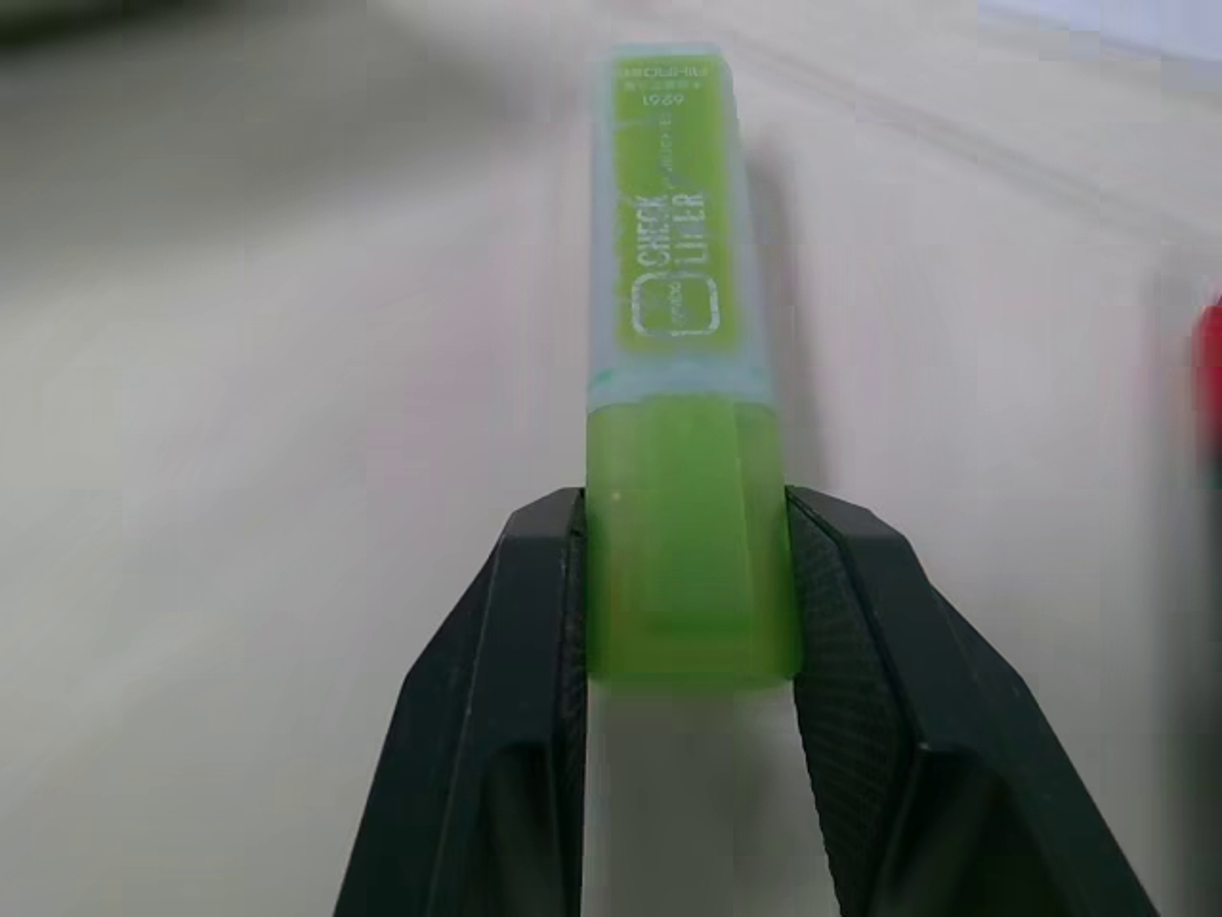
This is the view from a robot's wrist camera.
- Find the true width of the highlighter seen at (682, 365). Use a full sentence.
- To fit around the highlighter seen at (682, 365), the fingers should spread 0.024 m.
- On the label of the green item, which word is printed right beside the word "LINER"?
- Check
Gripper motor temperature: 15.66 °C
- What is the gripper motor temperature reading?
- The gripper motor temperature is 15.66 °C.
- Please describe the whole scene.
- Two dark gripper fingers are on either side of the green cap of a highlighter with a green and white label. Behind it is a pale, blurry surface. Part of a blurred red and dark object shows at the right edge.
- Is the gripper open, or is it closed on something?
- The gripper is closed on the green-capped item between its fingers.
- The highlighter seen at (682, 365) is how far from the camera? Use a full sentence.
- By my estimate, the highlighter seen at (682, 365) is 0.096 m from the camera.
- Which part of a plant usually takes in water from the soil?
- The roots
